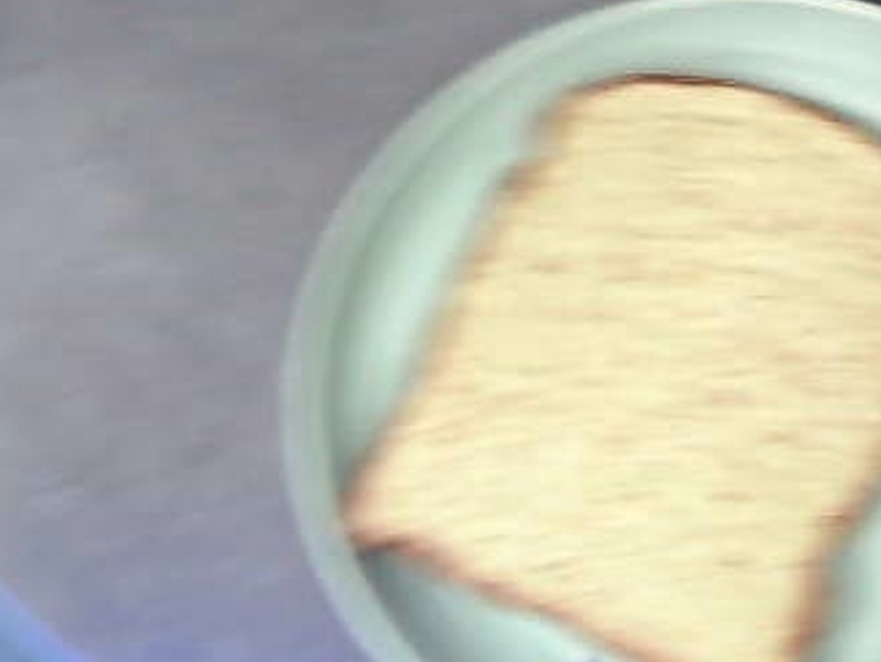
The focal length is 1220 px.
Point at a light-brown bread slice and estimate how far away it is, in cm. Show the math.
Location: (673, 383)
Opposite edges: (567, 620), (790, 102)
Size in pixels = √((790 - 567)² + (620 - 102)²) = 564 px
True size ≈ 13.6 cm
Depth = focal length · true size / size in pixels = 1220 · 13.6 / 564 = 29.4 cm
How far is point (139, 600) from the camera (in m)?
0.363
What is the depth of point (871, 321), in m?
0.281
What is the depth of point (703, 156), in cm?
30.0
